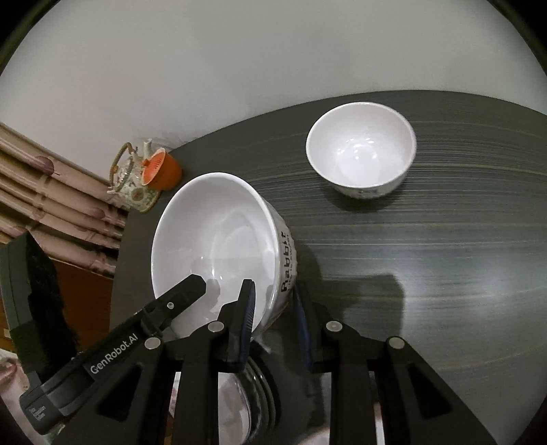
Prompt: How far is point (366, 63) from where the picture was taken, in cm?
Response: Approx. 21.0 centimeters

Prompt: Depth of point (301, 161) from the viewer, in cm?
Response: Approx. 27.6 centimeters

Prompt: Who's farther from the camera here, point (386, 270) or point (254, 83)?
Response: Point (254, 83)

Prompt: Point (442, 293) is how far from the camera, in cm?
Response: Approx. 14.6 centimeters

Prompt: What's the distance from my viewpoint to point (277, 99), in cm?
Response: Approx. 31.8 centimeters

Prompt: How far does the camera sit from point (321, 85), in cm?
Response: Approx. 27.2 centimeters

Prompt: Point (301, 161) to point (442, 293), how far, in cm?
Response: Approx. 23.8 centimeters

